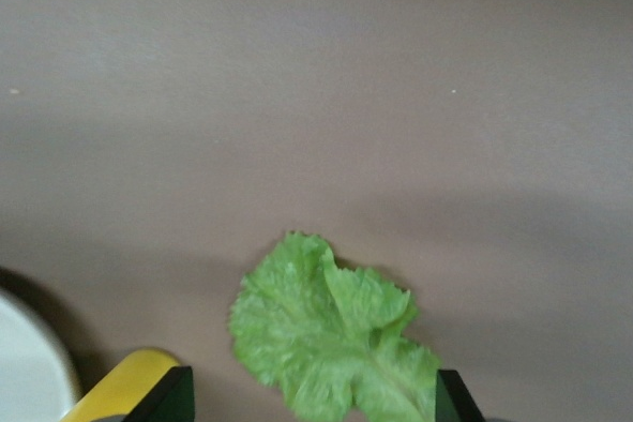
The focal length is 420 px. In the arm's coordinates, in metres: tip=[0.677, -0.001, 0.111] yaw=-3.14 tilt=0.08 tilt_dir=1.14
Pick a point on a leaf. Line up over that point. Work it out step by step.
Leaf: at (315, 327)
Where the gripper would land: (331, 295)
Offset right in the image ≈ -0.011 m
Offset up in the image ≈ -0.024 m
Image right, in the arm's axes = (cos(yaw), sin(yaw)) = (cos(-3.14), sin(-3.14)) = (-1.000, -0.002)
Image up, in the arm's axes = (-sin(yaw), cos(yaw)) = (0.002, -1.000)
Move = offset right · image right + offset up · image up = -0.011 · (-1.000, -0.002) + (-0.024) · (0.002, -1.000) = (0.011, 0.024) m
New position = tip + move = (0.677, -0.001) + (0.011, 0.024) = (0.688, 0.023) m
Distance to move = √(0.011² + 0.024²) = 0.026 m
Lined up before moving (within 0.02 m)? 0.026 ≥ 0.02, so no
